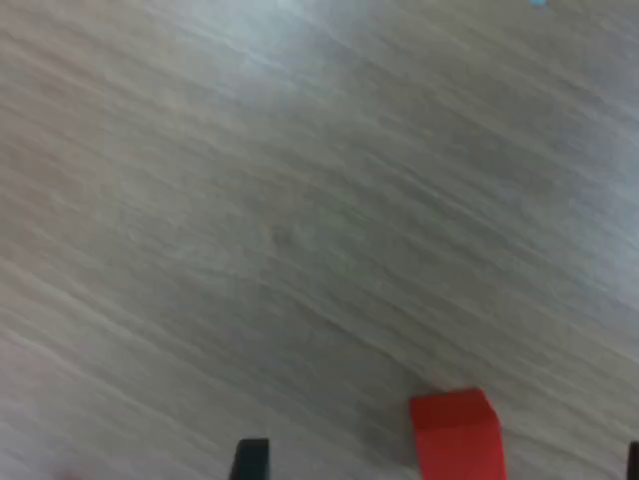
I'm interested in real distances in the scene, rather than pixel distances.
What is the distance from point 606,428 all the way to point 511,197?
0.282 ft

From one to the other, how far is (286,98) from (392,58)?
3.7cm

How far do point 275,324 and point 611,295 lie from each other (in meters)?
0.113

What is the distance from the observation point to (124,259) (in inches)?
8.25

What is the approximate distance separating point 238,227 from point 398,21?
3.35 inches

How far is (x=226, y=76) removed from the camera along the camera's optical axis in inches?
7.93

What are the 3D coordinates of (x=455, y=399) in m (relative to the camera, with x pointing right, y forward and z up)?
(0.046, 0.206, -0.053)

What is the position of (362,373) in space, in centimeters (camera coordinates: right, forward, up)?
(1.5, 21.1, -4.5)

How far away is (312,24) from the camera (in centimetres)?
19.9

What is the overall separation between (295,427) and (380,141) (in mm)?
103

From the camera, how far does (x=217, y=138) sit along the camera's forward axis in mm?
204

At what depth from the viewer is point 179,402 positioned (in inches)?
8.45

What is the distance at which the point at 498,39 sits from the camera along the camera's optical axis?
19.7cm

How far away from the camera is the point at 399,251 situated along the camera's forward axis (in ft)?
0.676

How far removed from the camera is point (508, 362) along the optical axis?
20.9 cm

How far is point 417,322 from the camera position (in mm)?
208

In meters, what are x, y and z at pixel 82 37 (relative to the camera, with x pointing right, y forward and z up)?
(-0.077, 0.202, 0.067)

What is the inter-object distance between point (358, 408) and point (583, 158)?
4.41 inches
